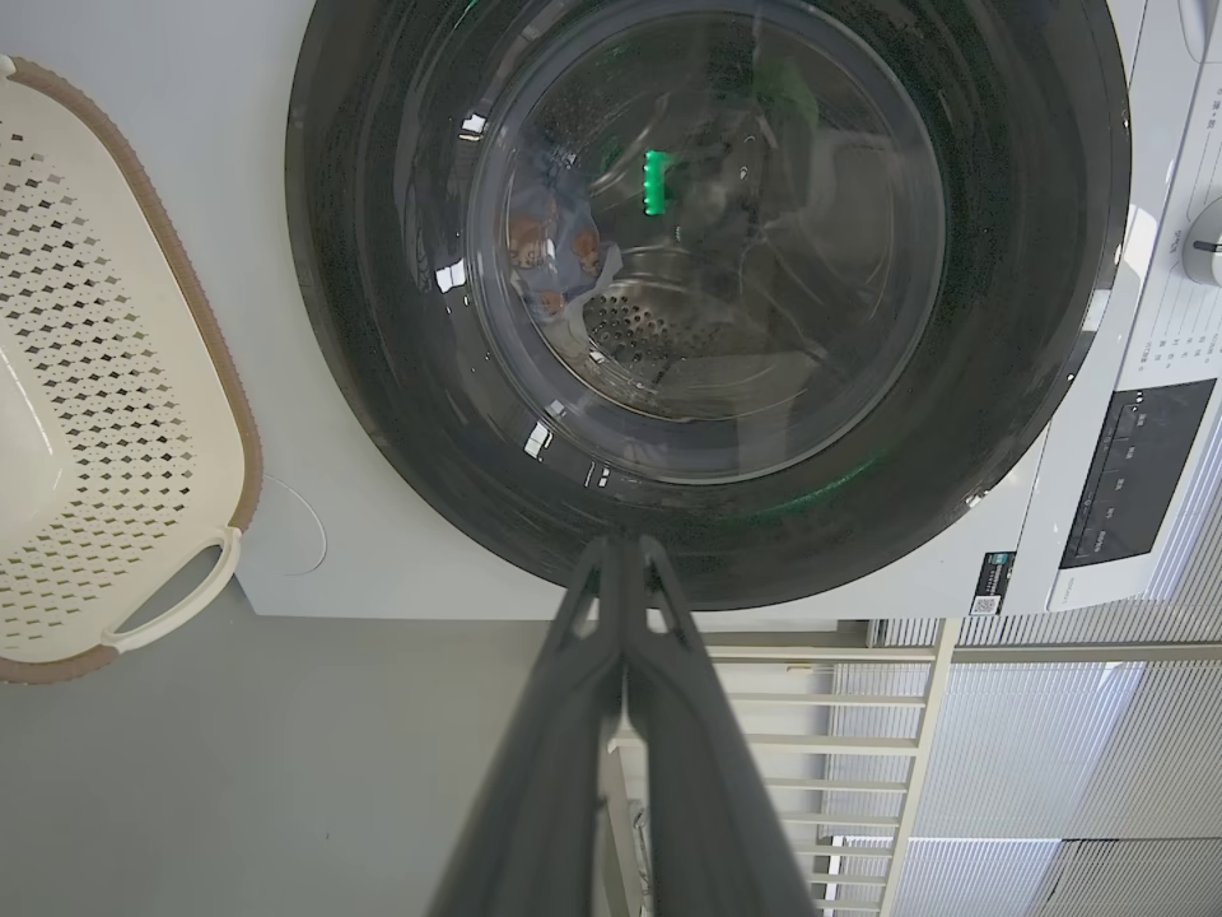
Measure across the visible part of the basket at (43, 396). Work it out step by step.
True size ≈ 30.6 cm
Endpoints: (43, 70), (43, 682)
Apparent size = 682 - 70 = 612 px
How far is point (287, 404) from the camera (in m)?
0.46
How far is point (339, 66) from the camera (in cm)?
31.8
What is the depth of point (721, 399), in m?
0.46
